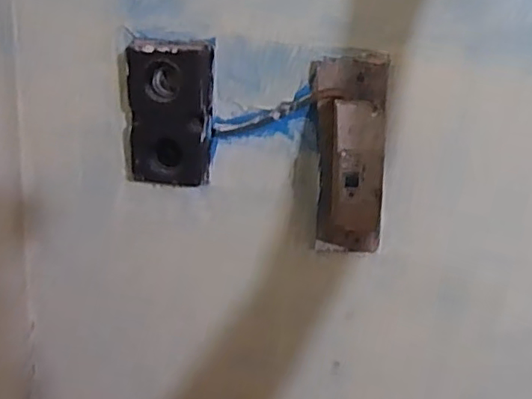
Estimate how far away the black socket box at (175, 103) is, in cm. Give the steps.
Edge pixels: (169, 40), (165, 184)
True span ≈ 14.1 cm
Apparent span = √((169 - 165)² + (184 - 40)²) = 144 px
Focal length ≈ 580 px
Depth = focal length × true span / apparent span = 580 × 14.1 / 144 = 56.8 cm
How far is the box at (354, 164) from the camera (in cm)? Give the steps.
Edge pixels: (350, 54), (350, 251)
True span ≈ 18.0 cm
Apparent span = 251 - 54 = 197 px
Depth = focal length × true span / apparent span = 580 × 18.0 / 197 = 53.0 cm
